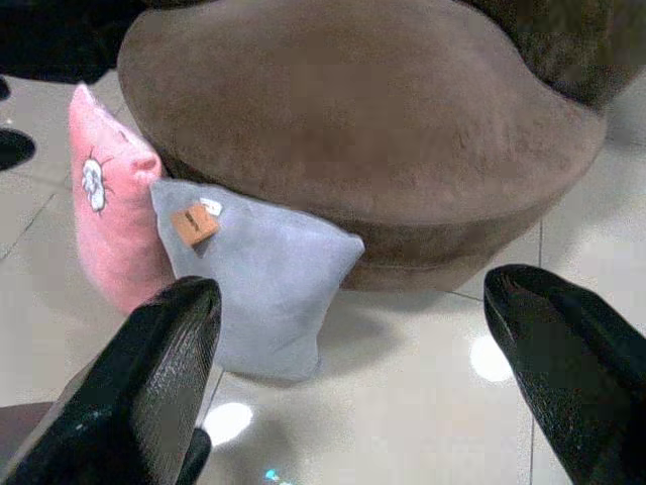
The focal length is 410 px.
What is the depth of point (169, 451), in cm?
7.2
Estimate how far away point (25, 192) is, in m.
1.004
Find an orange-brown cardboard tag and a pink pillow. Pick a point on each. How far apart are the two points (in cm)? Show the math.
Orange-brown cardboard tag: pixel (194, 222), depth ~ 49.5 cm
Pink pillow: pixel (115, 166), depth ~ 60.9 cm
Offset across the image ~ 17.9 cm
Depth offset = 60.9 - 49.5 = 11.4 cm
Total distance = sqrt(offset across the image**2 + depth offset**2) = sqrt(17.9**2 + 11.4**2) = 21.2 cm
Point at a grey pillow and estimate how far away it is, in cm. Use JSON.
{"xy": [279, 262], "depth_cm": 49.3}
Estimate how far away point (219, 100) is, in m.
0.574
